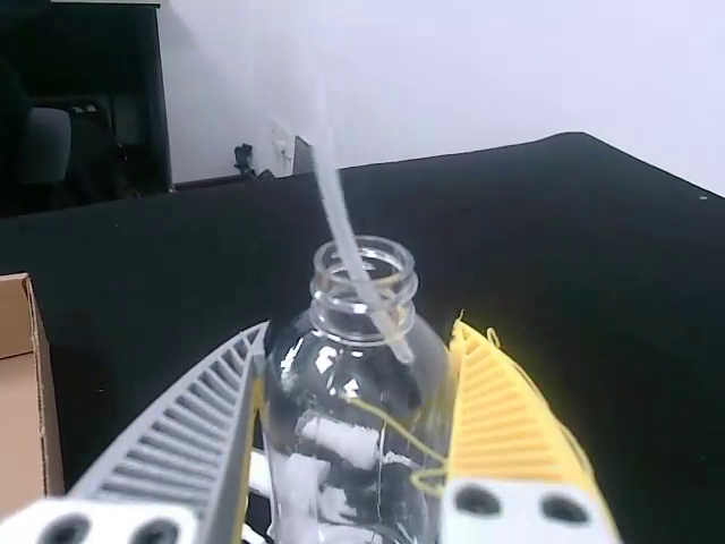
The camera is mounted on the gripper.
Q1. Between the spot at (702, 20) and the bottle located at (340, 453), which is at greater depth?
A1. The spot at (702, 20).

Q2. Tell me how far into the scene the spot at (713, 229) sits, measured from the camera. I need it in inches. Roughly is fine.
A2. 22 inches.

Q3. Estimate how far from the lens the spot at (206, 333) is. I need it in inches. Roughly is fine.
A3. 14 inches.

Q4. I need the actual distance from the spot at (488, 246) to the spot at (480, 356), not the on-screen one. I need it in inches. Roughly is fine.
A4. 15 inches.

Q5. In the actual world, the bottle located at (340, 453) is how far from the spot at (265, 100)? I need it in inches. Roughly is fine.
A5. 57 inches.

Q6. Out of the spot at (265, 100) and the spot at (488, 246), which one is the farther away?
A6. The spot at (265, 100).

Q7. From the camera, how far is the spot at (480, 356)? I need it in inches. Roughly is fine.
A7. 5 inches.

Q8. How far is the spot at (549, 32) from me, looking through this camera? I need it in inches. Roughly is fine.
A8. 30 inches.

